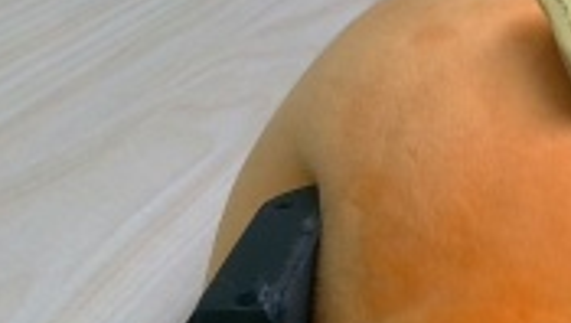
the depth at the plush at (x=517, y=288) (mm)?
70

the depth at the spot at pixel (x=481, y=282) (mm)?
71

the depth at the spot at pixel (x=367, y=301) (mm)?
77

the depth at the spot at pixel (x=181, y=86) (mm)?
275

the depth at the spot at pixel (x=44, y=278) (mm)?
215

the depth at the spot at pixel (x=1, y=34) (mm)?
291

